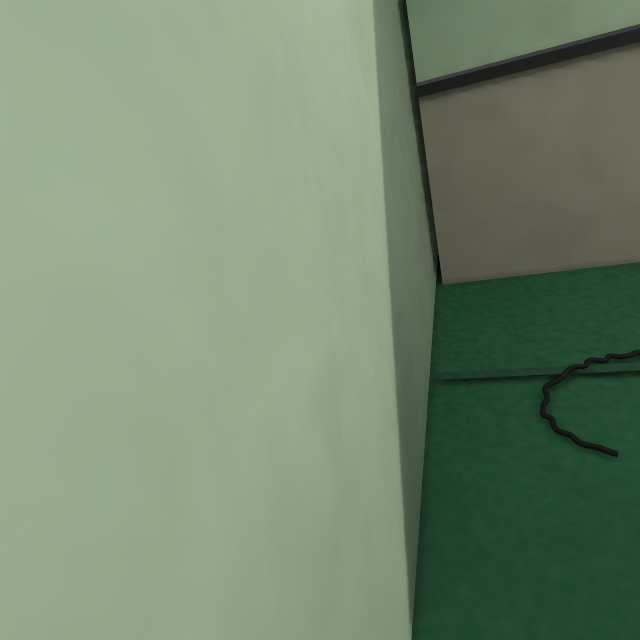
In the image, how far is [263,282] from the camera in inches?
22.81

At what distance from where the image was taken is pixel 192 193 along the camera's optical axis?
44.6cm

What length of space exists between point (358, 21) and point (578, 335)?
73.29 inches

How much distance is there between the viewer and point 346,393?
2.905 feet

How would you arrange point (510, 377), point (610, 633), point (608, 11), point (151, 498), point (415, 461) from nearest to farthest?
point (151, 498)
point (610, 633)
point (415, 461)
point (510, 377)
point (608, 11)

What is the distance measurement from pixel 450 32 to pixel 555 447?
2.287 meters

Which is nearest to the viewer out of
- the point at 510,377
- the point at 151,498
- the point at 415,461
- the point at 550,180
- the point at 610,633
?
the point at 151,498

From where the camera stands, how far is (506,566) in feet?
4.524

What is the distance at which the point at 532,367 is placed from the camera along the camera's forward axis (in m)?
2.196

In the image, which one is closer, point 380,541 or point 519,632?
point 380,541

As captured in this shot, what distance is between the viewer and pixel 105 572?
306mm

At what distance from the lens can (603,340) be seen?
7.381 ft

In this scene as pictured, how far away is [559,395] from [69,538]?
210.2cm

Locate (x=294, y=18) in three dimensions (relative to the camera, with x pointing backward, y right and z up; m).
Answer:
(-0.796, -0.046, 0.539)

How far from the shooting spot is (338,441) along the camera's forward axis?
2.658ft

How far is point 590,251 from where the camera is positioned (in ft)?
9.566

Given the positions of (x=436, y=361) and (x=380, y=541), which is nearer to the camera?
(x=380, y=541)

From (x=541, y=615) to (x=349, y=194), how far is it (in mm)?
1259

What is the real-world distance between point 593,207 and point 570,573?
228.4cm

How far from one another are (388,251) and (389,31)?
126.0cm

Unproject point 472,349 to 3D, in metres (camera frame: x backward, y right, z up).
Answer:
(-2.454, 0.840, -0.163)

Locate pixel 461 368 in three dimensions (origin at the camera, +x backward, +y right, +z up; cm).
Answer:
(-232.6, 73.9, -25.3)

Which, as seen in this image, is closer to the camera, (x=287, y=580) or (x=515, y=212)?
(x=287, y=580)
